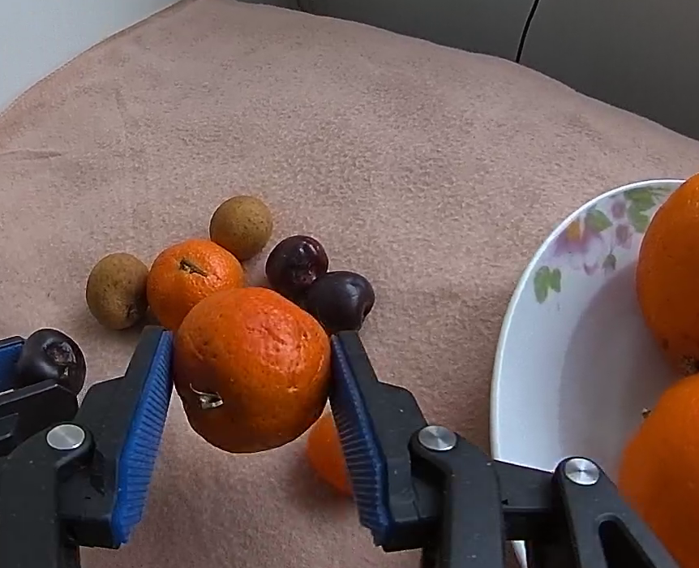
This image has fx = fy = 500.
Q1. From the camera's point of view, which is nearer: the surface at 74,195 or the surface at 138,104?
A1. surface at 74,195

Q2. Which is the closer of the two, the surface at 322,81 or the surface at 49,212?
A2. surface at 49,212

Q3. Depth of the surface at 13,101 minus depth of the surface at 435,359? Report lengths in mm. Just the number.
A3. 107

Q4. please estimate depth for the surface at 585,53
Report lengths in mm. Just the number.
A4. 353

Q5. The surface at 585,53 and the surface at 13,101: distance? Report lengths in mm. Just the number.
A5. 455

